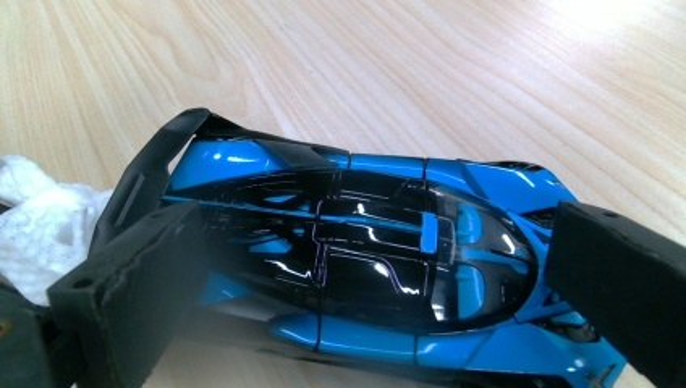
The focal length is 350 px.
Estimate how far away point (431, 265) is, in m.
0.088
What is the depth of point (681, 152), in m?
0.142
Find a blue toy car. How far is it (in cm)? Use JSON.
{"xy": [379, 251], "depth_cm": 8.8}
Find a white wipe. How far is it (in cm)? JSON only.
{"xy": [49, 222], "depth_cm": 8.7}
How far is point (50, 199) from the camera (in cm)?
8.9
